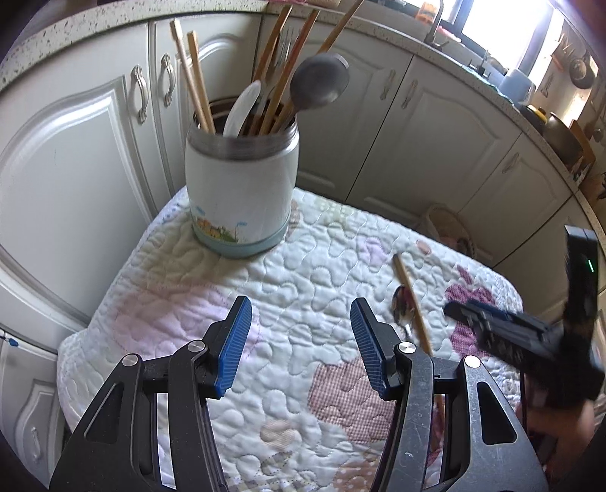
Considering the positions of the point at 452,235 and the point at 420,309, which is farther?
the point at 452,235

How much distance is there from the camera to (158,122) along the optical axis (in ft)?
1.114

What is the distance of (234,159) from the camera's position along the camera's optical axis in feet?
0.461

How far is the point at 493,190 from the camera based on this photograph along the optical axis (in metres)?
0.660

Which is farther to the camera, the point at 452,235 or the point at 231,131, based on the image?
the point at 452,235

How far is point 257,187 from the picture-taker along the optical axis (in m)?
0.162

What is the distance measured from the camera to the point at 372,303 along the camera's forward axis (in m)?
0.224

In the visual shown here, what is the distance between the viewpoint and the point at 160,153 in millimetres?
388

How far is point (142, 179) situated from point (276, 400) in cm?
43.8

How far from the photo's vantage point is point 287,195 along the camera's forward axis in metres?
0.198

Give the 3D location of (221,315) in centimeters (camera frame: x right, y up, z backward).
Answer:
(-6.8, -5.9, -18.9)

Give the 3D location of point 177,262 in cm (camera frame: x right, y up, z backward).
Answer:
(-12.0, -1.5, -20.8)

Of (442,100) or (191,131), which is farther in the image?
(442,100)

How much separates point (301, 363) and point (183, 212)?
20.1 centimetres

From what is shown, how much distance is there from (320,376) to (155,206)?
0.479m

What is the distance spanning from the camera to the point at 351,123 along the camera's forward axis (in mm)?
684

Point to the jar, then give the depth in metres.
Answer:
(241, 189), 0.160 metres

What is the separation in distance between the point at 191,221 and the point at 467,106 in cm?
79.3
